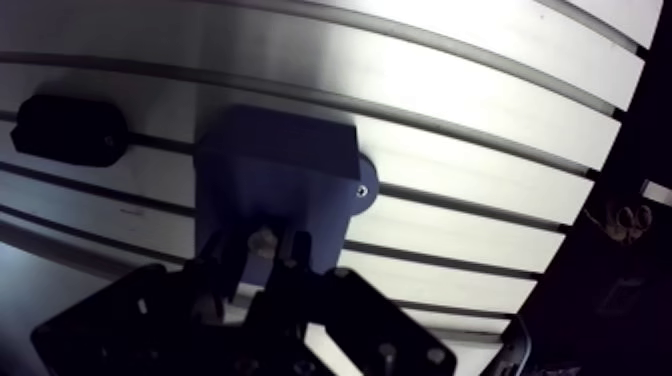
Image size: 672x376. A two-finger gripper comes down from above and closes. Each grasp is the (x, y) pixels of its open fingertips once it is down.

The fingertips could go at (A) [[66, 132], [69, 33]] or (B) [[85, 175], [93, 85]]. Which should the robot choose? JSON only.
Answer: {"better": "B", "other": "finger_hits_object"}

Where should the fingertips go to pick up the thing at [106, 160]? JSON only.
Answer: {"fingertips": [[68, 85], [73, 169]]}

